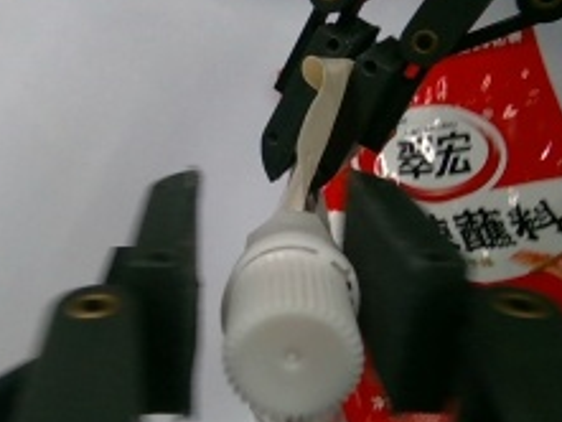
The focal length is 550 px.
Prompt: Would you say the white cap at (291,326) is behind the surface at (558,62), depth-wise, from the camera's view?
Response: no

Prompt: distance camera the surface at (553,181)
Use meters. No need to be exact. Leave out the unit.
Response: 0.32

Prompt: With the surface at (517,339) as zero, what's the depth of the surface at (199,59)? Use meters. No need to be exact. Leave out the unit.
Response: 0.31

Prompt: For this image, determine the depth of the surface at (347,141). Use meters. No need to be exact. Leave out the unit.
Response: 0.14

